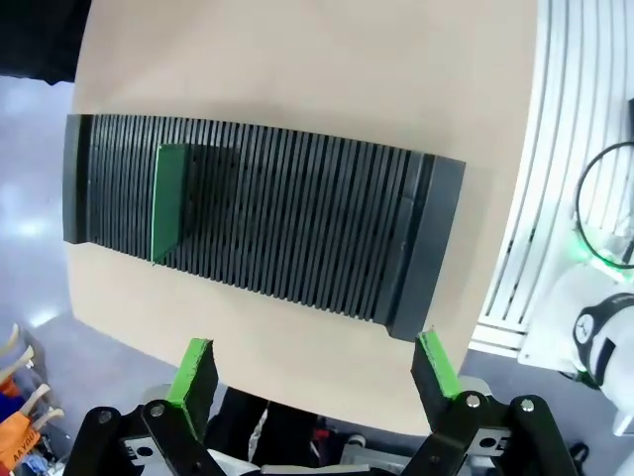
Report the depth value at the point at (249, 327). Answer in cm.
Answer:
about 41.9 cm
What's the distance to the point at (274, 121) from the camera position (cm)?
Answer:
about 36.5 cm
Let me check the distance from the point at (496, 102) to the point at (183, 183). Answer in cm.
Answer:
about 34.4 cm
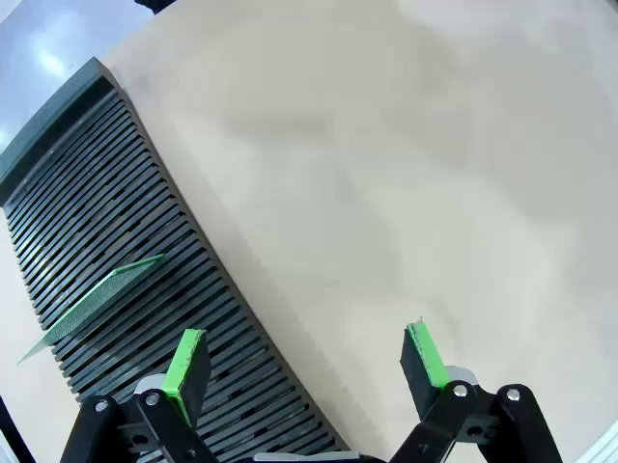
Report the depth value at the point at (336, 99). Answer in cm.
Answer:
about 26.3 cm
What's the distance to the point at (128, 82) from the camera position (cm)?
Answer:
about 28.7 cm
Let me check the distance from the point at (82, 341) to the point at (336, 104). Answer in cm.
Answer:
about 28.2 cm
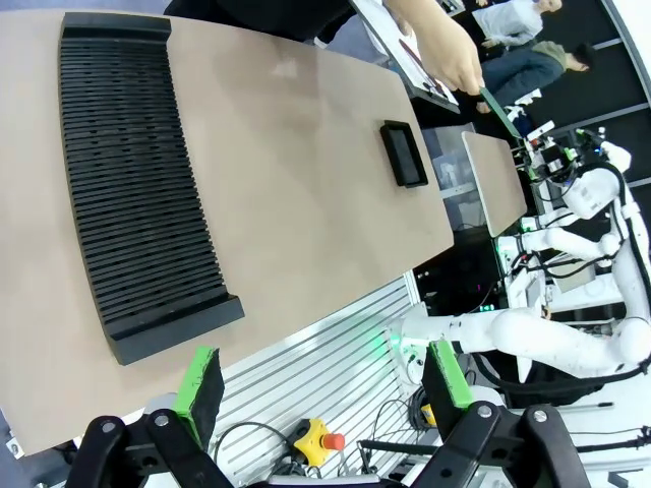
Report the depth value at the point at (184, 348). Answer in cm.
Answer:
about 45.7 cm
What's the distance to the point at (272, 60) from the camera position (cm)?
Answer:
about 69.2 cm
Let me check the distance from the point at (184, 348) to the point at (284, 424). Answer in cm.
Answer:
about 36.9 cm
